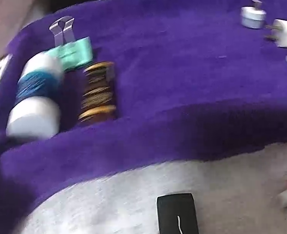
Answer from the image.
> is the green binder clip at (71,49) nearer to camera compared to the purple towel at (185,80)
no
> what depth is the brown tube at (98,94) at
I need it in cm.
I'd say 17.6 centimeters.
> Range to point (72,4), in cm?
I'd say 31.5 centimeters.
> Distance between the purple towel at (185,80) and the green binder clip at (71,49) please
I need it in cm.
It comes to 11.4 centimeters.
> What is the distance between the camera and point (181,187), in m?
It's roughly 0.135 meters from the lens.
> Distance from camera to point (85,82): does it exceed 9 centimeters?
yes
